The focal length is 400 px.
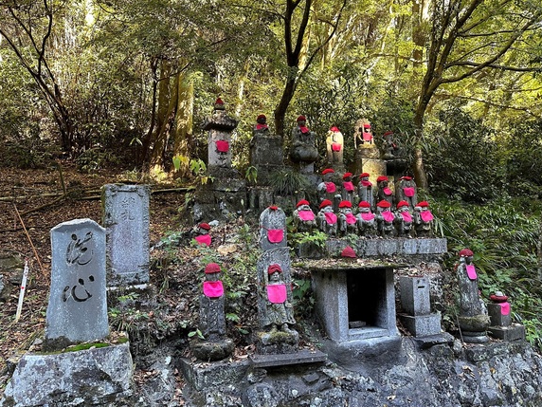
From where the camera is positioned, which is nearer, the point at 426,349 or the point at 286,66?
the point at 426,349

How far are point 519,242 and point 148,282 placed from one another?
8661 mm

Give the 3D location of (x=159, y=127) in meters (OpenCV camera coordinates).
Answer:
(-3.62, -2.46, 12.88)

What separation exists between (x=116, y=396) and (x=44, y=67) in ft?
38.6

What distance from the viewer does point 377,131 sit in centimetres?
1181

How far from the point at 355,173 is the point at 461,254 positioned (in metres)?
3.67

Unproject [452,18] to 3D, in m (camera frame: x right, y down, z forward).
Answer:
(4.90, -4.99, 10.79)

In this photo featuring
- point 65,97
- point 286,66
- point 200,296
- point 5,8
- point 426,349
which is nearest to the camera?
point 200,296

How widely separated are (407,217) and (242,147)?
692 centimetres

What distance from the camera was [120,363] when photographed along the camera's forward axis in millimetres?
4131

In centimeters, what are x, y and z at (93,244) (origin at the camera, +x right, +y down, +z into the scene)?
(-193, 44, 429)

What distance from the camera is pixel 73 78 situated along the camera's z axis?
1267cm

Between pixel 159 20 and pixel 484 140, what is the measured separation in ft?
36.4

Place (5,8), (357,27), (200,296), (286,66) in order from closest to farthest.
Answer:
(200,296) < (286,66) < (5,8) < (357,27)

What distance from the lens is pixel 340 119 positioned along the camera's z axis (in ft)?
39.3

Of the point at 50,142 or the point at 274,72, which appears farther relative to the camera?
the point at 50,142

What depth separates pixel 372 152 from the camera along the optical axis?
9367mm

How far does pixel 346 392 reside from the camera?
490 centimetres

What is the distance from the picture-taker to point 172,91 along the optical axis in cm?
1263

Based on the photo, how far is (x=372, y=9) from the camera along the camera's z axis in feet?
39.8

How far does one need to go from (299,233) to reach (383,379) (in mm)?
2419

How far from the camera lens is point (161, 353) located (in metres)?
4.93

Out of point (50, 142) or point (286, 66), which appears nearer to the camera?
point (286, 66)
